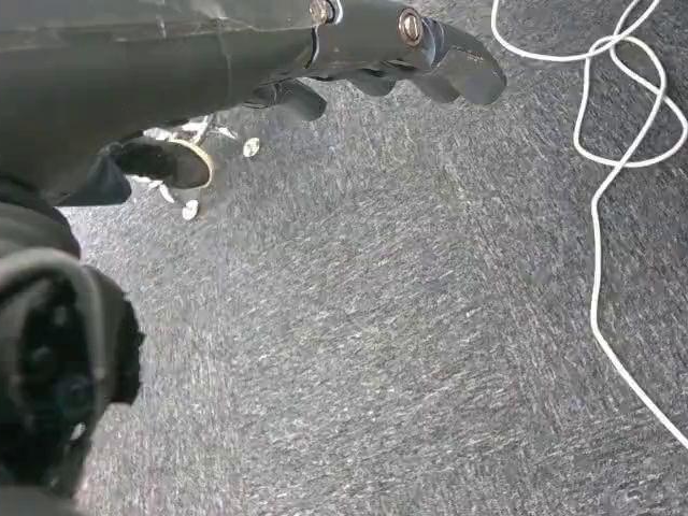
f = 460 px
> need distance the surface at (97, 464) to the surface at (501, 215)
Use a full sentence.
The actual distance between the surface at (97, 464) and the surface at (501, 215) is close to 34.8in.
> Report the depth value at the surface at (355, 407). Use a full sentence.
As far as I can tell, the surface at (355, 407) is 26.1in from the camera.
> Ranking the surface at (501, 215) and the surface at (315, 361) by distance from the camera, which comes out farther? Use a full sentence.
For the surface at (501, 215) versus the surface at (315, 361), the deeper object is the surface at (315, 361).
